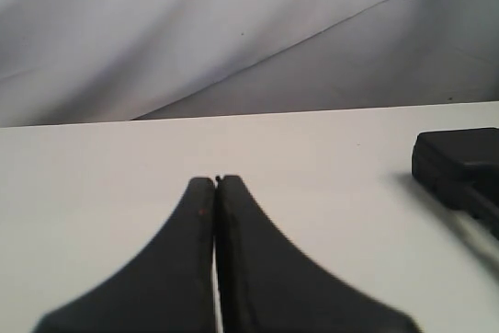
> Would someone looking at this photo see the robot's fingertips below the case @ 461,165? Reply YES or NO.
YES
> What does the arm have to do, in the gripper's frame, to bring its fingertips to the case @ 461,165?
right 25.3 centimeters; down 14.8 centimeters; forward 31.5 centimeters
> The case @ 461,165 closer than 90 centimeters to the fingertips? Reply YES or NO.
YES
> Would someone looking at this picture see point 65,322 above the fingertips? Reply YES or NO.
NO
